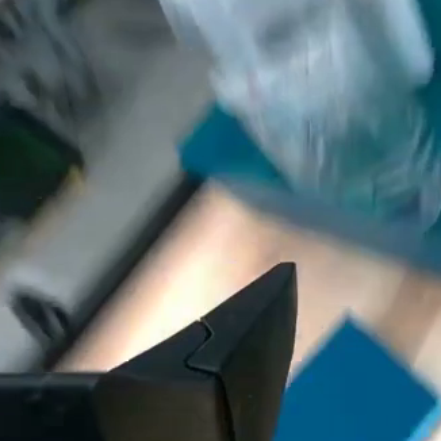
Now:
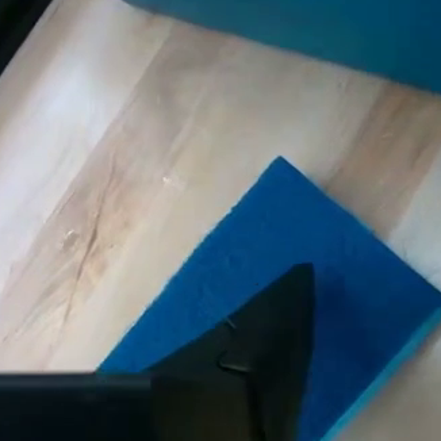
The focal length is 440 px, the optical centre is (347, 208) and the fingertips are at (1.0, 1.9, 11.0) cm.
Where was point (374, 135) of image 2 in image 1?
[402, 301]
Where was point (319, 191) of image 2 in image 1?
[371, 339]
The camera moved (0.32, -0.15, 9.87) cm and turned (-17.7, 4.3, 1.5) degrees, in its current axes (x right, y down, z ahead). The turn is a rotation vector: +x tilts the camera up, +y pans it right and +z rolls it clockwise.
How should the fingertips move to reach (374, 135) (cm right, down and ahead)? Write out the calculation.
In image 1: (402, 301)
Lens distortion: small
Without the rotation = (402, 301) rotated by (17.7, -4.3, -1.5) degrees = (368, 162)
Shift in y = 162 - 135 = 27 px
Pixels from centre = 162 - 208 = -46 px
Depth = (focal length · move down - pixels from centre · move ahead) / shift = (440 · (-0.15) - (-46) · 9.87) / 27 = (-66 - (-454.02)) / 27 = 388.02 / 27 = 14.4 cm
Right of the camera = (x - centre x) · depth / focal length = (374 - 347) · 14.4 / 440 = 0.9 cm
Down from the camera = (y - centre y) · depth / focal length = (135 - 208) · 14.4 / 440 = -2.4 cm
From the fingertips = (right, down, depth) - fingertips = (0.9, -2.4, 14.4) - (1.0, 1.9, 11.0) = (-0.1, -4.3, 3.4) cm
Between the fingers? no
